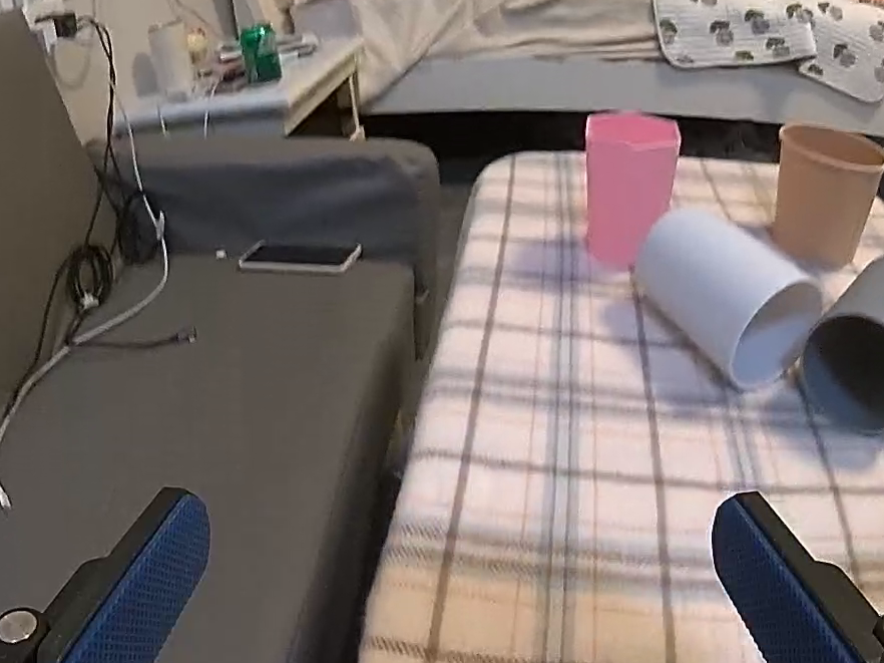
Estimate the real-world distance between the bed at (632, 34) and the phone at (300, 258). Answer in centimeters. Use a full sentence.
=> The estimated distance from the phone at (300, 258) to the bed at (632, 34) is 100.1 cm.
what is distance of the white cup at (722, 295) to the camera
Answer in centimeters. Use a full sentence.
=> Measured from the camera, the white cup at (722, 295) is 29.8 cm away.
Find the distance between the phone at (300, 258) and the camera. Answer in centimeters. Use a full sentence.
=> The distance between the lens and the phone at (300, 258) is 83.4 cm.
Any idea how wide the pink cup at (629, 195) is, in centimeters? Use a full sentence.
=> To grasp the pink cup at (629, 195), the gripper must open about 5.8 cm.
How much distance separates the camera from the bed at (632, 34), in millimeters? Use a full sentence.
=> From where the picture was taken, the bed at (632, 34) is about 1324 mm away.
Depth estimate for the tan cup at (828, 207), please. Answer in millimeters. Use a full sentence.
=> The depth of the tan cup at (828, 207) is 383 mm.
